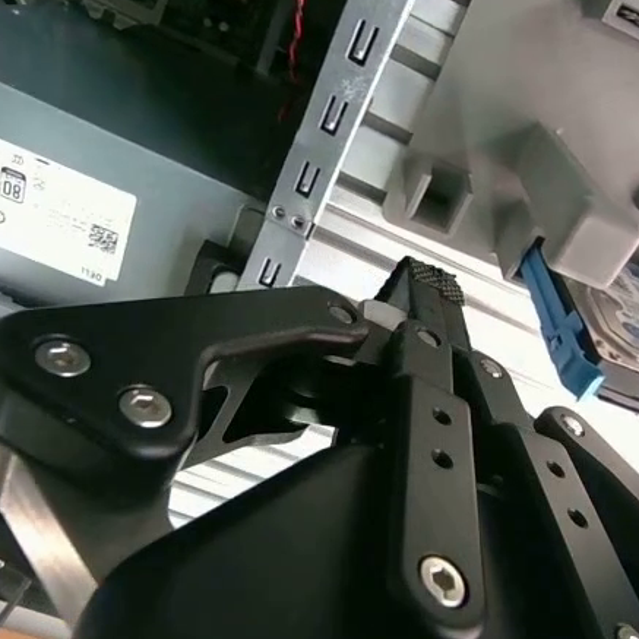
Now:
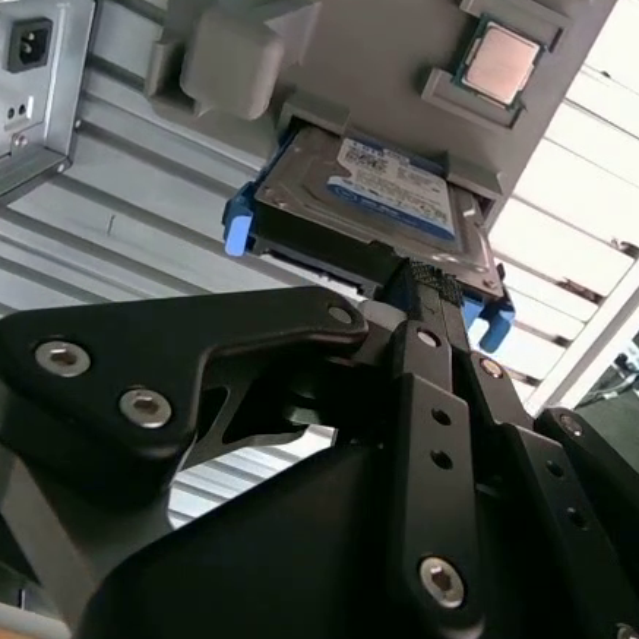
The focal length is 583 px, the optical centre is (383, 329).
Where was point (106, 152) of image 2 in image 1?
[336, 254]
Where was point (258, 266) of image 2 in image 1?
hidden
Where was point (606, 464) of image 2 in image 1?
on the gripper
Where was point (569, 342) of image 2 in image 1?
out of view
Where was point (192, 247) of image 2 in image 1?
hidden
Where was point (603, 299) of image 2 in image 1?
out of view
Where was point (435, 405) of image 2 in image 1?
on the gripper
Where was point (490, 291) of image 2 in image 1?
out of view
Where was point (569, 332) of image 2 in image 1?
out of view
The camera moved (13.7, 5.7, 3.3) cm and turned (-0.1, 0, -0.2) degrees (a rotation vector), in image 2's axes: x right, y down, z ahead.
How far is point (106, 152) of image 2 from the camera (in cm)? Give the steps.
Match in image 1: (336, 254)
Lens distortion: small
With the camera's turn undone = (336, 254) rotated by (0.1, 0, 0.2) degrees = (336, 253)
Shift in x = 336 − 106 = 230 px
Pixels from centre = 336 − 383 = -47 px
Depth = (focal length × move right − pixels from centre × move ahead) / shift = (583 × 13.7 − (-47) × 3.3) / 230 = (7987.1 − (-155.1)) / 230 = 8142.2 / 230 = 35.4 cm
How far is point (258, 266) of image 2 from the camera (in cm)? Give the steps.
Match in image 1: hidden, so can't triangulate
Depth ≈ 39.7 cm
